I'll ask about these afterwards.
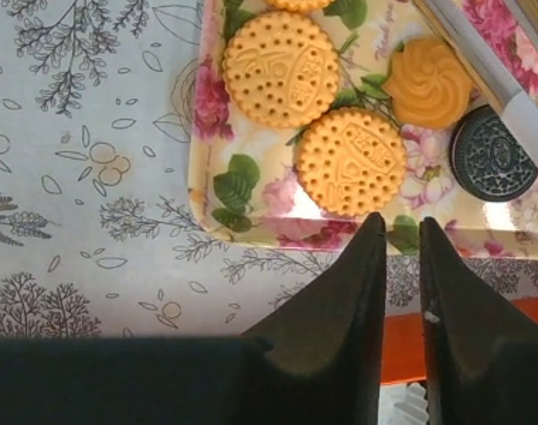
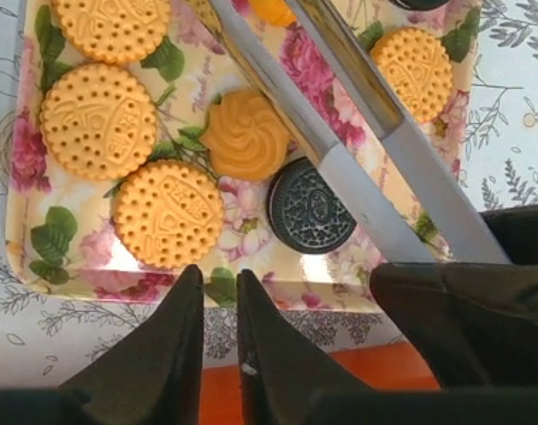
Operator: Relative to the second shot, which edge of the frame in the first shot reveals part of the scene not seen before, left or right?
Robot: Left
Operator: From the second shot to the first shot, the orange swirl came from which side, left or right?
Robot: Left
